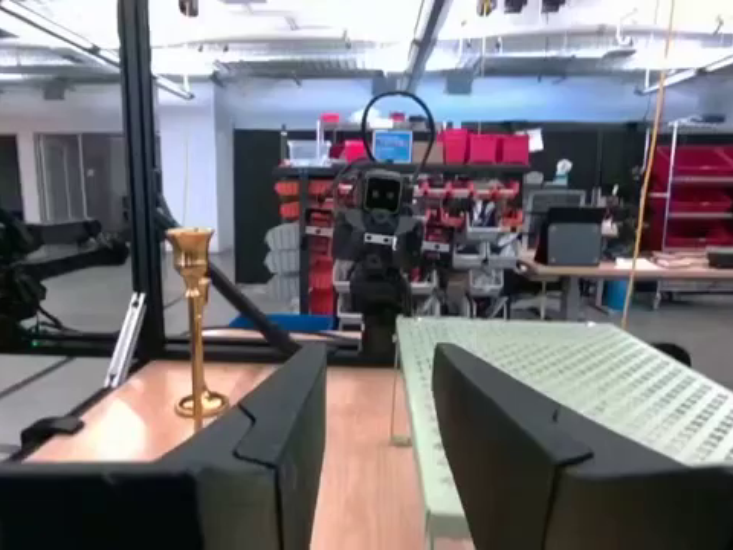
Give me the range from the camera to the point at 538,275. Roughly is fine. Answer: 2.3 m
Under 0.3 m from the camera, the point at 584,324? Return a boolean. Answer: False
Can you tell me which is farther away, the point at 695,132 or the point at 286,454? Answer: The point at 695,132
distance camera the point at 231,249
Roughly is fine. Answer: 5.0 m
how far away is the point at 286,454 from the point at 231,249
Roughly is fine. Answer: 5.1 m
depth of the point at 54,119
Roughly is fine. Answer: 4.6 m
